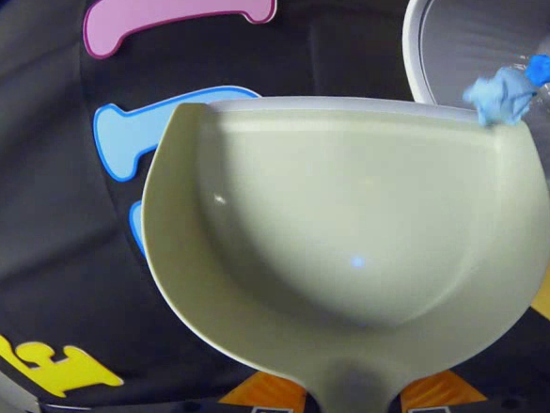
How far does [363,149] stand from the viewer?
0.121m

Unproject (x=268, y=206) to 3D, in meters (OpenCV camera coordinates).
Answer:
(-0.003, 0.000, 0.129)

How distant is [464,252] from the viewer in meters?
0.106

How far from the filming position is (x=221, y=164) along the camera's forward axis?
0.445 ft

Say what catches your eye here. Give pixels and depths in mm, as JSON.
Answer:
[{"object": "cream dustpan", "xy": [351, 219], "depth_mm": 120}]

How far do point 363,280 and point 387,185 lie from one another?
0.047 meters

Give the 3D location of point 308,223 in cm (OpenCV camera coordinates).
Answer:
(1.4, 0.8, 12.4)

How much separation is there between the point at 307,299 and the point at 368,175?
0.214 feet

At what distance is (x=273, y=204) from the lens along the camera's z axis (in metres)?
0.129

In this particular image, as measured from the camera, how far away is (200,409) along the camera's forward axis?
0.221ft

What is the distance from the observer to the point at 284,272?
0.125m

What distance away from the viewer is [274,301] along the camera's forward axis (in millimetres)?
122

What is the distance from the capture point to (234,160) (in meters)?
0.134

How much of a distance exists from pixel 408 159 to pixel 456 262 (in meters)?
0.055
